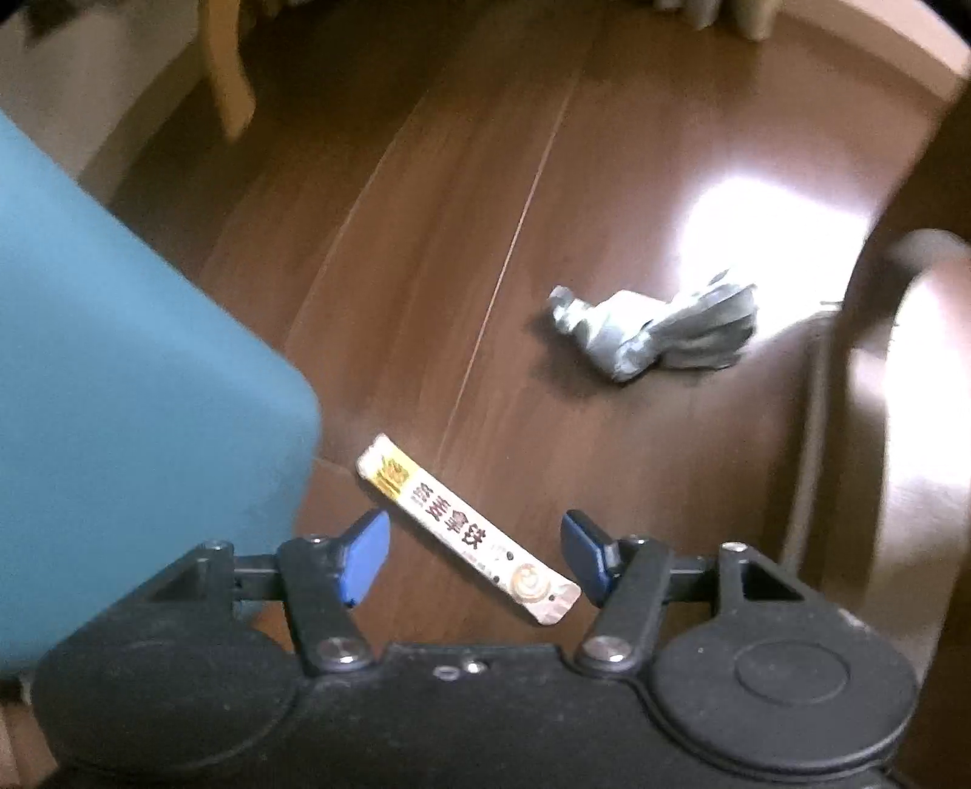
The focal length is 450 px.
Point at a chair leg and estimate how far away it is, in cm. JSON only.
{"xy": [227, 79], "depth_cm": 37.4}
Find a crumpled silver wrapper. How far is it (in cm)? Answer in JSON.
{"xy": [656, 331], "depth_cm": 26.0}
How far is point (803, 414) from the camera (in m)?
0.244
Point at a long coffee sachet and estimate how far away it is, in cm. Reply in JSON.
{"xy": [467, 528], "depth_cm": 25.5}
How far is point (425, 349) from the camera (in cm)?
29.9
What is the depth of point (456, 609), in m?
0.251
